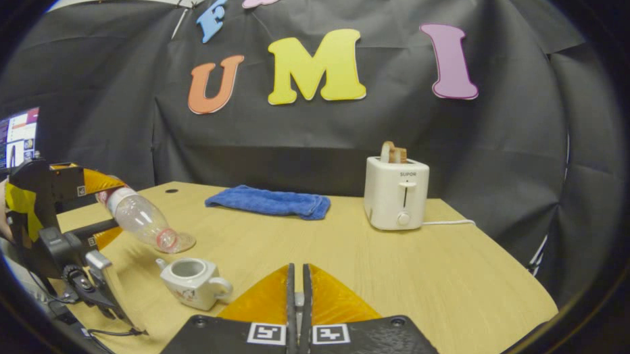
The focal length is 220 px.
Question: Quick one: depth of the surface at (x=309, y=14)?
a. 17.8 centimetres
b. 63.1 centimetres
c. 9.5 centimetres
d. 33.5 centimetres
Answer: b

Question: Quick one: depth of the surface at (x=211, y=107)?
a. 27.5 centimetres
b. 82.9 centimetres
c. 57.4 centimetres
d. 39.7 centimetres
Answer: b

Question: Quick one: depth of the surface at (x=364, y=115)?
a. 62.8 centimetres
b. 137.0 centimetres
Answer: a

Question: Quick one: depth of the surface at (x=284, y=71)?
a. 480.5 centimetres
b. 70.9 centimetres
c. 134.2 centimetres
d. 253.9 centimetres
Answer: b

